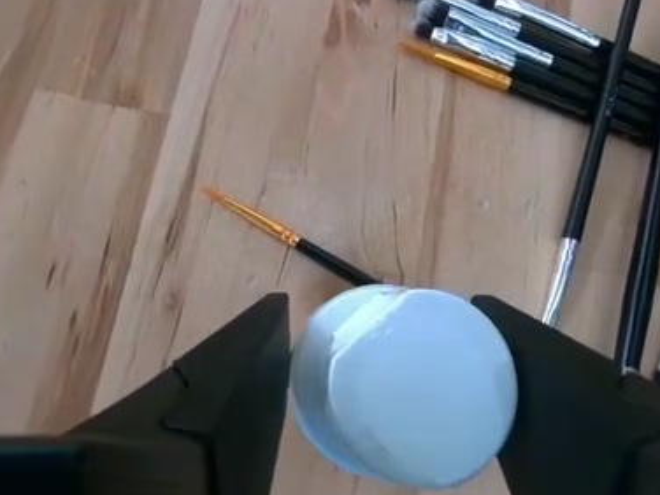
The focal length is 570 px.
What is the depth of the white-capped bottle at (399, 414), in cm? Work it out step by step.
True size ≈ 2.7 cm
Endpoints: (391, 482), (416, 289)
Size in the image = √((416 - 391)² + (482 - 289)²) = 195 px
Depth = focal length × true size / size in the image = 570 × 2.7 / 195 = 7.9 cm
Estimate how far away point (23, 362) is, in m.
0.163
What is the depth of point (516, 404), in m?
0.080
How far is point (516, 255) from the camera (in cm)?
18.9
